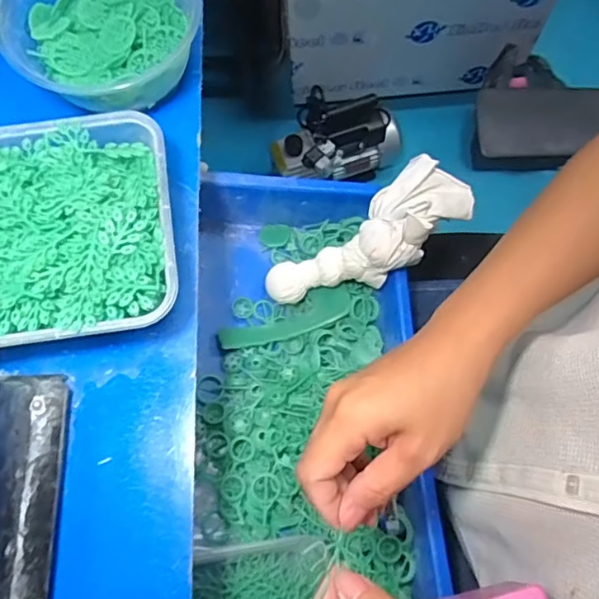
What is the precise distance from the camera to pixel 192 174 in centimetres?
41.1

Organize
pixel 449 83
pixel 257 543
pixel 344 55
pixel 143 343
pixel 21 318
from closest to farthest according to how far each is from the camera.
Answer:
1. pixel 21 318
2. pixel 143 343
3. pixel 257 543
4. pixel 344 55
5. pixel 449 83

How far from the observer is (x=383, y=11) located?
1001 mm

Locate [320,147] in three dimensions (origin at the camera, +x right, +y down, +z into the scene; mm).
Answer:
(41, -293, 1072)

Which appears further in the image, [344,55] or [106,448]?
[344,55]

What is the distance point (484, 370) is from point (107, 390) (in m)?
0.233

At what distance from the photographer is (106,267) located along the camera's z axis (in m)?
0.336

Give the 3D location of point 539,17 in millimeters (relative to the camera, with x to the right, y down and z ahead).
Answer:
(465, -547, 1062)

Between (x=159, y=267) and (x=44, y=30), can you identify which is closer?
(x=159, y=267)

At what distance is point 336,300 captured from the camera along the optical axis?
524 mm

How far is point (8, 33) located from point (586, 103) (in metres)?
0.461

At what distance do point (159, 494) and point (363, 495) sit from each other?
0.423ft

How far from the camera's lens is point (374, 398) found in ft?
0.926

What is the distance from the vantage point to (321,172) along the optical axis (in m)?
1.072

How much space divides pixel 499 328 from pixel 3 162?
0.320 m

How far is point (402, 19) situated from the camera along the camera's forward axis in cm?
102.4

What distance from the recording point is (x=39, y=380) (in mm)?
354

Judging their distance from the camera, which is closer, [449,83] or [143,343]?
[143,343]

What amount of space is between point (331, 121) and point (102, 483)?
0.867 meters

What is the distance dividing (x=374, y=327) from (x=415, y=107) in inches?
35.80

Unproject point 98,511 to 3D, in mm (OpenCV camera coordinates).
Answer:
(-120, 127, 341)

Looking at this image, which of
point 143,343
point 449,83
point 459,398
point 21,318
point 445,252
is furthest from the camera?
point 449,83

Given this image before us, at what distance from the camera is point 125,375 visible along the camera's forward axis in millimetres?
367
